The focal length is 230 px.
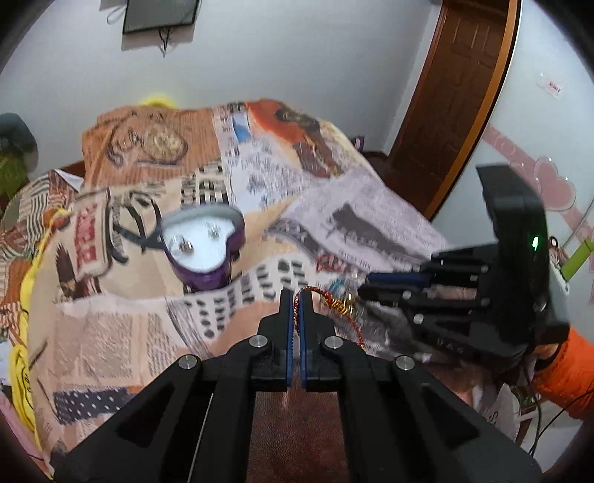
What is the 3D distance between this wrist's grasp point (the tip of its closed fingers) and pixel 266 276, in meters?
0.080

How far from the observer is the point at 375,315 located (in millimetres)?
189

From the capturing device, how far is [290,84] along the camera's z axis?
50.55 inches

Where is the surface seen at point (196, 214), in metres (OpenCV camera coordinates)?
(-0.125, -0.031, 0.261)

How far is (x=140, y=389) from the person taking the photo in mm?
121

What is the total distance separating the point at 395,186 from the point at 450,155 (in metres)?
0.596

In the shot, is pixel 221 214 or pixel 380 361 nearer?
pixel 380 361

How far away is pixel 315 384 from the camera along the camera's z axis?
0.066 m

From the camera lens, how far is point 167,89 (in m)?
0.936

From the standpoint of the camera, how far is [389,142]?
2058mm

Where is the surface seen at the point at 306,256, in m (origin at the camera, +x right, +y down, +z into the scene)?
(0.008, 0.018, 0.233)

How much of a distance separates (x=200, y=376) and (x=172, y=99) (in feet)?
4.775

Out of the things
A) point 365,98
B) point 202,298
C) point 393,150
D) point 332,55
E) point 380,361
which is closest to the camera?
point 380,361

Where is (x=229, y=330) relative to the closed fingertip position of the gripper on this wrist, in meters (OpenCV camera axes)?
(-0.057, 0.042, 0.044)

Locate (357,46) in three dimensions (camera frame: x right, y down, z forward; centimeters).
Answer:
(44.1, -142.4, 119.7)

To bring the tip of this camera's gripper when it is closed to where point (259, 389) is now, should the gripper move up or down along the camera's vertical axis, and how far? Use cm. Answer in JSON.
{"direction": "down", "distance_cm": 1.8}

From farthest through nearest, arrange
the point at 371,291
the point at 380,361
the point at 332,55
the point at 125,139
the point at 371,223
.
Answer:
the point at 332,55, the point at 125,139, the point at 371,223, the point at 371,291, the point at 380,361

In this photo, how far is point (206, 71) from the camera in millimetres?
974

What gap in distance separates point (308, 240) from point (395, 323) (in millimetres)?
126

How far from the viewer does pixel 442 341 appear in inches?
4.23

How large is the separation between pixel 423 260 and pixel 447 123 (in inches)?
73.76

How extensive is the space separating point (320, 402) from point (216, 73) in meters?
1.486

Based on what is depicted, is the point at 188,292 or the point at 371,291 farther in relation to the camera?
the point at 188,292

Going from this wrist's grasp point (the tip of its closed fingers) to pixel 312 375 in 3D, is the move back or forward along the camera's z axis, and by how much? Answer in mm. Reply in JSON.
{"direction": "back", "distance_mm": 63}

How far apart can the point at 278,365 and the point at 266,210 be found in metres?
0.257

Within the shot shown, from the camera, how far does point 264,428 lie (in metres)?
0.104

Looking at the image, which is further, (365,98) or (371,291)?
(365,98)
